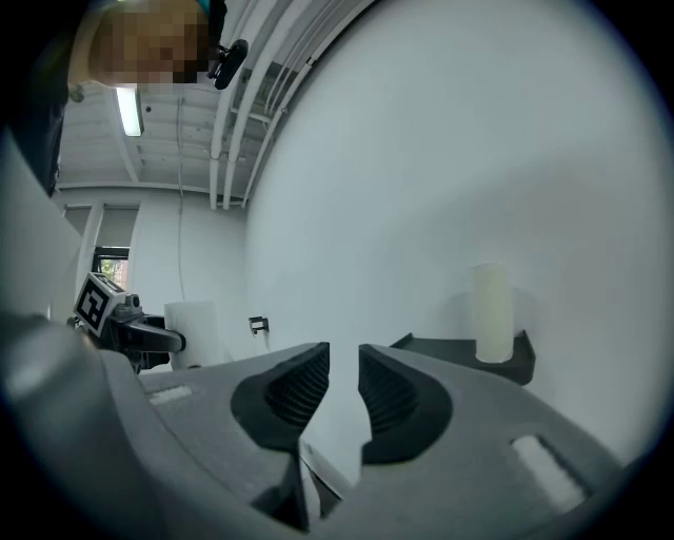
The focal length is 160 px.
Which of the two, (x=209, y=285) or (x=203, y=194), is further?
(x=203, y=194)

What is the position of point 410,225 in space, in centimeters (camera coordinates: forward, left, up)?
(25.6, -12.4, 7.0)

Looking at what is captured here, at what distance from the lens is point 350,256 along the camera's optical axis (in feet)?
1.231

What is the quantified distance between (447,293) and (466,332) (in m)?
0.063

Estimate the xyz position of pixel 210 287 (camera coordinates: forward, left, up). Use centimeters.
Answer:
(168.5, 162.2, -27.2)

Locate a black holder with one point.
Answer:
[463, 354]

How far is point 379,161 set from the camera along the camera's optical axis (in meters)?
0.305

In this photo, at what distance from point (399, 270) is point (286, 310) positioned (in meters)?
0.583

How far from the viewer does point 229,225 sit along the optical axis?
2.064 m

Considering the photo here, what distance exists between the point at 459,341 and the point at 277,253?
83.3 cm

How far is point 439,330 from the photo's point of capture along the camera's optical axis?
210 millimetres

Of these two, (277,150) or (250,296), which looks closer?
(277,150)

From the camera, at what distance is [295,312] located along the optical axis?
2.047ft

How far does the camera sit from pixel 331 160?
1.487 ft

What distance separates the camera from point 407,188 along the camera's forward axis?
25.9 cm

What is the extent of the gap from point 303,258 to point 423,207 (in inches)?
16.98

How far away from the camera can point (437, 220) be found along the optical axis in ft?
0.716

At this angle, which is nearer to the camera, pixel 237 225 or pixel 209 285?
pixel 209 285
